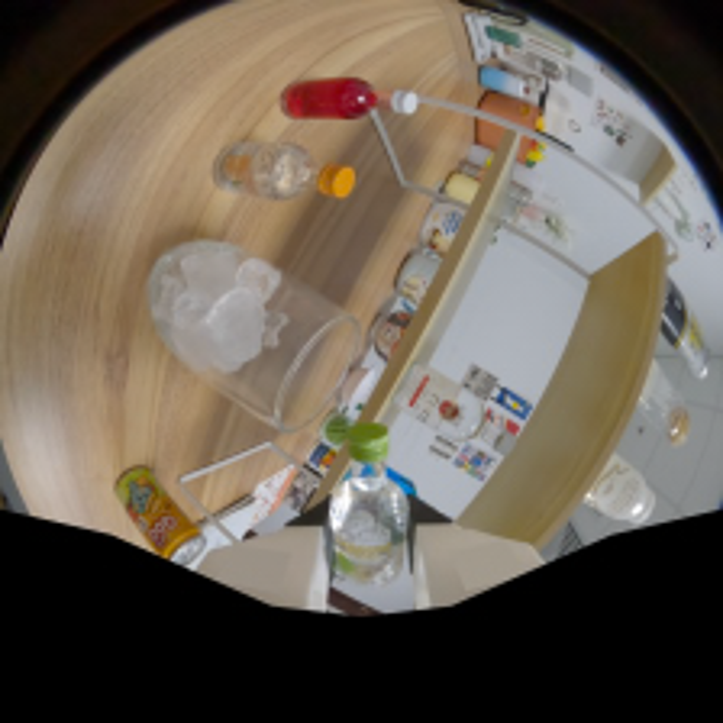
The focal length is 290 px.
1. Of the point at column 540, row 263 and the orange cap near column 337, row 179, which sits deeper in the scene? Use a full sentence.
For the point at column 540, row 263 versus the orange cap near column 337, row 179, the deeper object is the point at column 540, row 263.
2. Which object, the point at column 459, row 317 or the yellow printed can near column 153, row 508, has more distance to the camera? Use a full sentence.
Of the point at column 459, row 317 and the yellow printed can near column 153, row 508, the one with the larger depth is the point at column 459, row 317.
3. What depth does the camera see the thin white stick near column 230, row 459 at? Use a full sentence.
The estimated depth of the thin white stick near column 230, row 459 from the camera is 350 millimetres.
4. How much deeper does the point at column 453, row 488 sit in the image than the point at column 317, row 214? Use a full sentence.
The additional distance from the camera to the point at column 453, row 488, beyond the point at column 317, row 214, is 1656 millimetres.
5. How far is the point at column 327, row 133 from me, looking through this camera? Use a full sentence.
The point at column 327, row 133 lies at roughly 192 millimetres from the camera.
